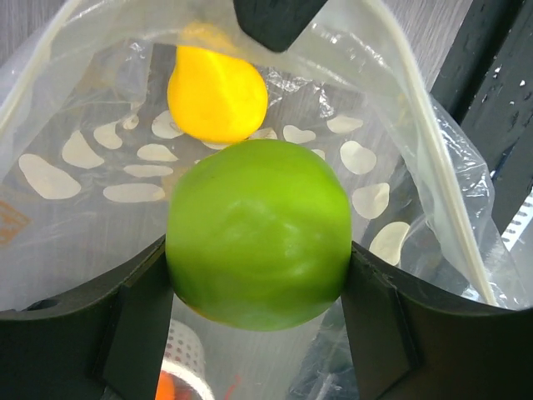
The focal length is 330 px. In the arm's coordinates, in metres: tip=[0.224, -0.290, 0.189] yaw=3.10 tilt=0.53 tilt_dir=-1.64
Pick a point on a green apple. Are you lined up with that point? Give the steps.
Green apple: pixel (260, 232)
Spot straight below the gripper: (259, 241)
Offset right in the picture: about 0.000 m
Offset up in the picture: about 0.023 m
Picture right, in the arm's axes = (cos(yaw), sin(yaw)) = (cos(3.10), sin(3.10)) = (-0.999, 0.042)
Picture up, in the arm's axes = (-sin(yaw), cos(yaw)) = (-0.042, -0.999)
Move = offset right * picture right + offset up * picture up = 0.000 * (-0.999, 0.042) + 0.023 * (-0.042, -0.999) = (-0.001, -0.023) m
Target = tip + move = (0.224, -0.290) + (-0.001, -0.023) = (0.223, -0.313) m
Distance to move = sqrt((-0.001)^2 + (-0.023)^2) = 0.023 m
Lined up (within 0.02 m)? 0.023 >= 0.02, so no
